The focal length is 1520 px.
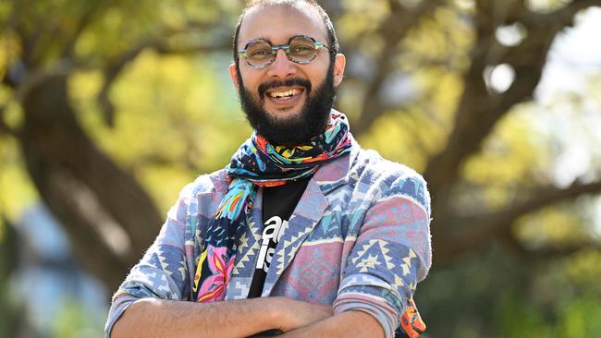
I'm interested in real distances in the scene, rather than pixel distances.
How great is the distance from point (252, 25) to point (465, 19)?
280 inches

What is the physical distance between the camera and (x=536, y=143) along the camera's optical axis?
587 inches

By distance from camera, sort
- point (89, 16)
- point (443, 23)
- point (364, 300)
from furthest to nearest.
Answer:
1. point (443, 23)
2. point (89, 16)
3. point (364, 300)

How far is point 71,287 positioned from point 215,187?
3994 cm

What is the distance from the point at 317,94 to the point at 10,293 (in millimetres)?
26878

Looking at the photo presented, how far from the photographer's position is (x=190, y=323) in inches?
152

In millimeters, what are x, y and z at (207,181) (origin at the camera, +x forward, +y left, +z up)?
(4374, 268, -36)

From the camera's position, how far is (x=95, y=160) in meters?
12.4

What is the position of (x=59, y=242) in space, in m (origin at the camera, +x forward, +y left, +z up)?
(44.31, 7.04, -2.15)

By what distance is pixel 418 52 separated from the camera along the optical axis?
1208 cm

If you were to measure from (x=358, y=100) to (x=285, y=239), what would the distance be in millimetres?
11236

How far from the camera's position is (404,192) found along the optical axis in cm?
396

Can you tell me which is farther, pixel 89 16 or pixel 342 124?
pixel 89 16

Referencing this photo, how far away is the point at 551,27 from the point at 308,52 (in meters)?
5.25

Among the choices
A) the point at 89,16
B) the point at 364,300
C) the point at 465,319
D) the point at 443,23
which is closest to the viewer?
the point at 364,300

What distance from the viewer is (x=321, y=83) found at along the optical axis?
4.19m

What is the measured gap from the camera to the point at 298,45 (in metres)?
4.14

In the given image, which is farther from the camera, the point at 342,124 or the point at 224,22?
the point at 224,22

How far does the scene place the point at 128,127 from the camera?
53.7 ft

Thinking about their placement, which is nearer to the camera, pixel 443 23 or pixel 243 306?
pixel 243 306

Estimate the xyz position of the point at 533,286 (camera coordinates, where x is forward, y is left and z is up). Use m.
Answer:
(25.52, -3.93, -1.98)

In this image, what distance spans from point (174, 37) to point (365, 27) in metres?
1.59

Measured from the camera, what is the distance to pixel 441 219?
1209 cm
